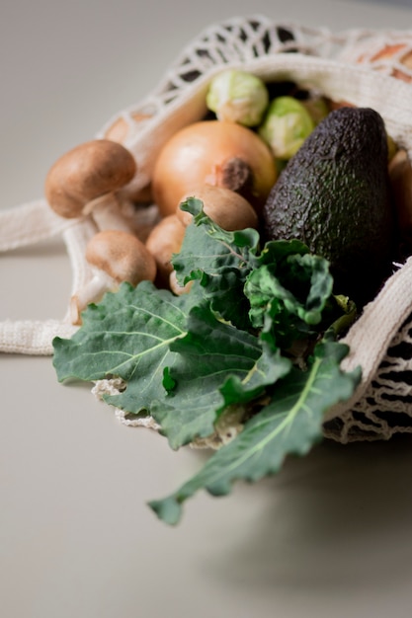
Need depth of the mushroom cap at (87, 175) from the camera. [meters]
~0.689 meters
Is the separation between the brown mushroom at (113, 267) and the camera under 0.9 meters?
Yes
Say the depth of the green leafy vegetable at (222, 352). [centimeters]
~56.9 centimeters
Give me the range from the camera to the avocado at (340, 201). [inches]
~24.2 inches
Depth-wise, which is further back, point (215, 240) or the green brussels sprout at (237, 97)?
The green brussels sprout at (237, 97)
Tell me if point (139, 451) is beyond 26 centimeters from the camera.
Yes
